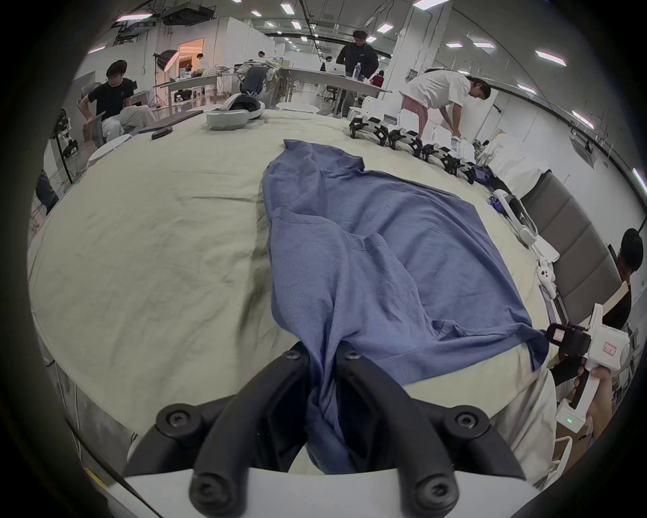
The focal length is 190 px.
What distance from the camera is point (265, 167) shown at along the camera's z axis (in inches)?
13.92

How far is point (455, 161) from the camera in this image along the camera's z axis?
0.69m

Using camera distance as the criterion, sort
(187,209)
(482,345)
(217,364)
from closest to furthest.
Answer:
(217,364)
(482,345)
(187,209)

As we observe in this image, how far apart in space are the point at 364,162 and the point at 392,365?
48.6 cm

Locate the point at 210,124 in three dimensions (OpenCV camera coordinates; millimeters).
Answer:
(-389, -462, 473)

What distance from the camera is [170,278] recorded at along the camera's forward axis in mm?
173

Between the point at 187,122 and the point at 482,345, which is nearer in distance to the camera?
the point at 482,345

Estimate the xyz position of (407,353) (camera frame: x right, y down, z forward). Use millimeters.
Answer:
(78, 88, 153)

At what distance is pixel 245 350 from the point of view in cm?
15.1

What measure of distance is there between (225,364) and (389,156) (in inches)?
27.35

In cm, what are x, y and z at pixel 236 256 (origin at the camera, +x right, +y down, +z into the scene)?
(-10.3, -0.3, 21.1)

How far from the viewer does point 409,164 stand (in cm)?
58.3

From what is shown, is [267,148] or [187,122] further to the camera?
[187,122]

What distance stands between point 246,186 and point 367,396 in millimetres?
334

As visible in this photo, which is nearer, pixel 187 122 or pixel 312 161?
pixel 312 161

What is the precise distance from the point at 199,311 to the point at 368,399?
0.17 meters

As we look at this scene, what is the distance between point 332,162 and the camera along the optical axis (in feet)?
1.31

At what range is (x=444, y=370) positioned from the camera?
0.16 meters

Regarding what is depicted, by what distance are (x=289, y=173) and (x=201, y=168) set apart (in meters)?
0.19

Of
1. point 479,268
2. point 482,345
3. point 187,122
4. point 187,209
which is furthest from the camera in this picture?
point 187,122

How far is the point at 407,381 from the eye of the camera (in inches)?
5.87

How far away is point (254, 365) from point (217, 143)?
0.54m

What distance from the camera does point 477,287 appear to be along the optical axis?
26.5cm
